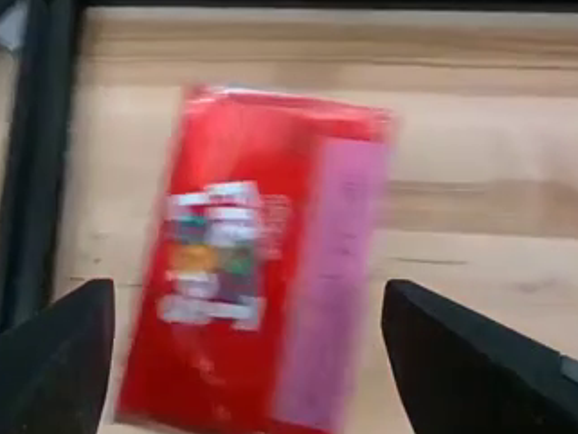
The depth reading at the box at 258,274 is 0.127 m.
